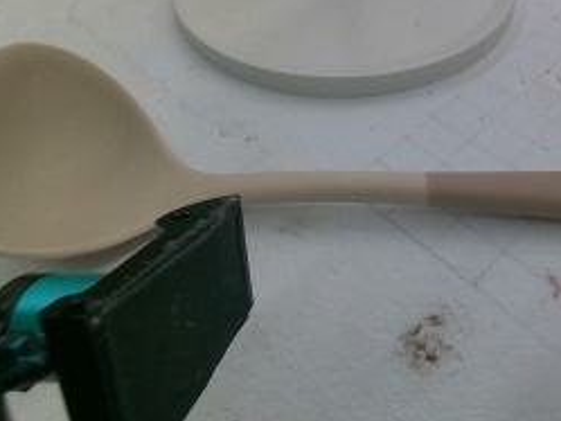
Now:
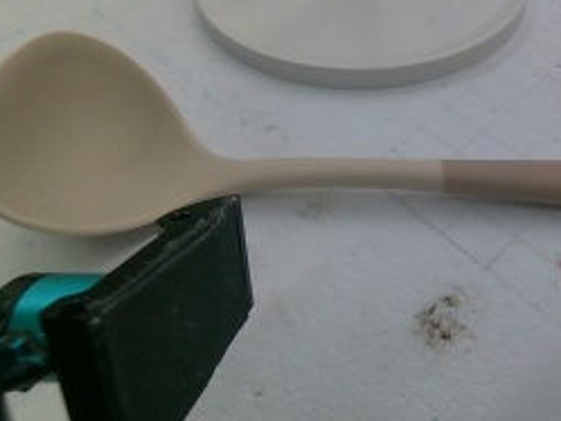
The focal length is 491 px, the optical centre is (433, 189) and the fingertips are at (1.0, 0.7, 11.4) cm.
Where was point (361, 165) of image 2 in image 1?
[343, 179]
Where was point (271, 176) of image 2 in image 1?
[251, 191]
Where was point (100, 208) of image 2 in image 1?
[68, 228]
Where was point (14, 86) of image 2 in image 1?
out of view
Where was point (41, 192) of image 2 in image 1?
[3, 213]
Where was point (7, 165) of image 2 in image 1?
out of view
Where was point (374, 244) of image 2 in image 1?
[357, 261]
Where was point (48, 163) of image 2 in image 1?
[12, 181]
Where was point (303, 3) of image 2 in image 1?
[284, 8]
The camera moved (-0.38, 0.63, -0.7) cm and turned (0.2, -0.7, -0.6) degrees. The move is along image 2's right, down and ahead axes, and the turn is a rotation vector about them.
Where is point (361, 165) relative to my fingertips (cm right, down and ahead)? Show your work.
Match in image 1: (343, 179)
Lens distortion: small
Corrected for the turn = (343, 179) rotated by (-0.2, 0.7, 0.6) degrees = (349, 180)
Parallax in y = 180 - 165 = 15 px
Pixels from centre = 180 - 189 = -9 px
Depth = (focal length × move down - pixels from centre × move ahead) / parallax = (491 × 0.63 - (-9) × (-0.7)) / 15 = (309.33 - 6.3) / 15 = 303.03 / 15 = 20.2 cm
Right of the camera = (x - centre x) × depth / focal length = (361 - 433) × 20.2 / 491 = -3.0 cm
Down from the camera = (y - centre y) × depth / focal length = (165 - 189) × 20.2 / 491 = -1.0 cm
From the fingertips = (right, down, depth) - fingertips = (-3.0, -1.0, 20.2) - (1.0, 0.7, 11.4) = (-4.0, -1.7, 8.8) cm
Between the fingers? no
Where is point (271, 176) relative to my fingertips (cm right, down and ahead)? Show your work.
Match in image 1: (251, 191)
Lens distortion: small
Corrected for the turn = (251, 191) rotated by (-0.2, 0.7, 0.6) degrees = (258, 191)
Parallax in y = 191 - 176 = 15 px
Pixels from centre = 191 - 189 = 2 px
Depth = (focal length × move down - pixels from centre × move ahead) / parallax = (491 × 0.63 - 2 × (-0.7)) / 15 = (309.33 - (-1.4)) / 15 = 310.73 / 15 = 20.7 cm
Right of the camera = (x - centre x) × depth / focal length = (271 - 433) × 20.7 / 491 = -6.8 cm
Down from the camera = (y - centre y) × depth / focal length = (176 - 189) × 20.7 / 491 = -0.5 cm
From the fingertips = (right, down, depth) - fingertips = (-6.8, -0.5, 20.7) - (1.0, 0.7, 11.4) = (-7.8, -1.2, 9.3) cm
Between the fingers? no
